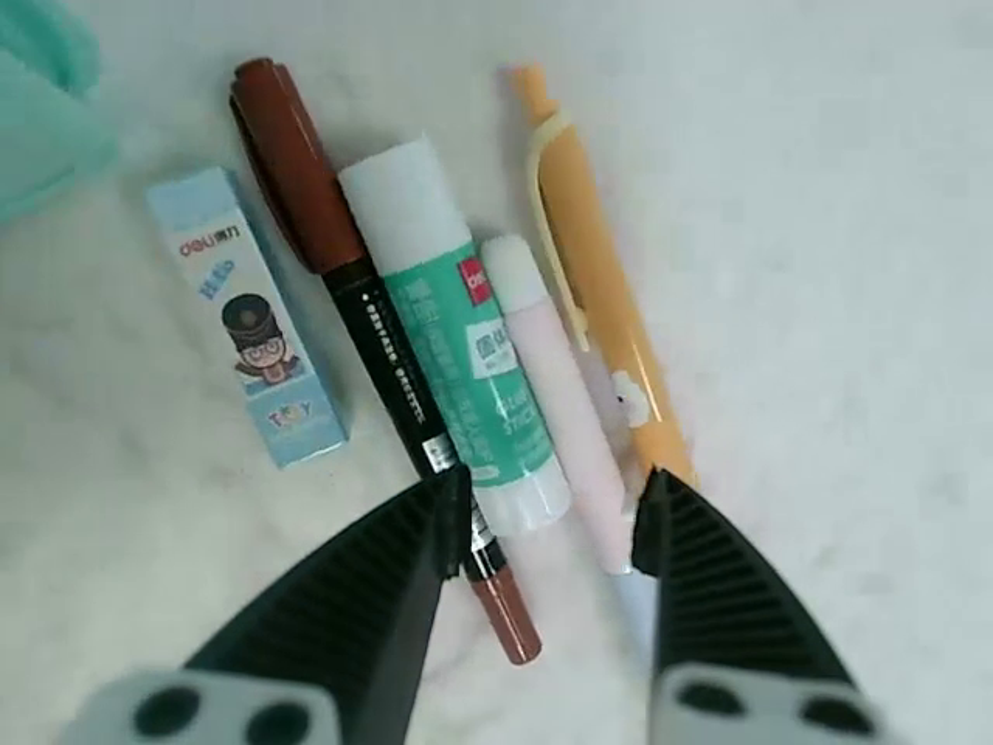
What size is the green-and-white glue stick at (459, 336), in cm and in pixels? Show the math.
True size ≈ 8.7 cm
Opposite edges: (381, 152), (540, 526)
Apparent size = sqrt((540 - 381)^2 + (526 - 152)^2) = 406 px
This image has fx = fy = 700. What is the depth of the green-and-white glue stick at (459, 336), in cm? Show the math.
Depth = focal length * true size / apparent size = 700 * 8.7 / 406 = 15.0 cm
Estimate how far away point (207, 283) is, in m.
0.138
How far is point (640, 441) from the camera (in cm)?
16.4
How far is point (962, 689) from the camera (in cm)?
18.9
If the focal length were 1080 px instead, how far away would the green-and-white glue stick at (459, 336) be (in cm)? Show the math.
Depth = focal length * true size / apparent size = 1080 * 8.7 / 406 = 23.1 cm
